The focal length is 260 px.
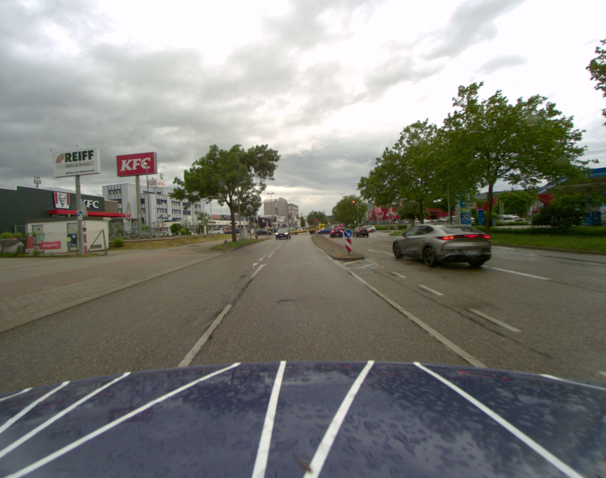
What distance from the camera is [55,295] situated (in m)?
6.26

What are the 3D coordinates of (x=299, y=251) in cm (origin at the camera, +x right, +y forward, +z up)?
(-31, 1797, -87)

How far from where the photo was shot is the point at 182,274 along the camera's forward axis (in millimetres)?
9812

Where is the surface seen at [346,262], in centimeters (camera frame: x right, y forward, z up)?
(200, 1273, -114)

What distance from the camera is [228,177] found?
710 inches

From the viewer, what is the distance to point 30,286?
23.7ft

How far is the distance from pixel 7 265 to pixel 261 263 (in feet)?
42.1

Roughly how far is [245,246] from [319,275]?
15249 millimetres

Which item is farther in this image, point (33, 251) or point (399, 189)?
point (399, 189)

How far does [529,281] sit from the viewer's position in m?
7.97

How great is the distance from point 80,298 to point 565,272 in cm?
1454

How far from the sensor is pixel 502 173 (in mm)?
21902

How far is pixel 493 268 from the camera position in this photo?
826 cm

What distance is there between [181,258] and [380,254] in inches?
448

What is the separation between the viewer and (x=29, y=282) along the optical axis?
25.6 ft

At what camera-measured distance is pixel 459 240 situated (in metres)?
8.49

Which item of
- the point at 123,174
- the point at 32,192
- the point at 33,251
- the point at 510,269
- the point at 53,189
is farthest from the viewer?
the point at 123,174

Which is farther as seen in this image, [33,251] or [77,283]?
[33,251]

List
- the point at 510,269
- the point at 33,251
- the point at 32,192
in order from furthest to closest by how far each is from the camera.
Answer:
the point at 32,192 > the point at 33,251 > the point at 510,269

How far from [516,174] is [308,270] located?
2270 centimetres

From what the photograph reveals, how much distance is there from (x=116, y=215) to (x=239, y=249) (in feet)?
81.4

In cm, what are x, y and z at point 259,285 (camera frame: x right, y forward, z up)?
(-135, 771, -138)

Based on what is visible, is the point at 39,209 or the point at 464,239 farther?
the point at 39,209
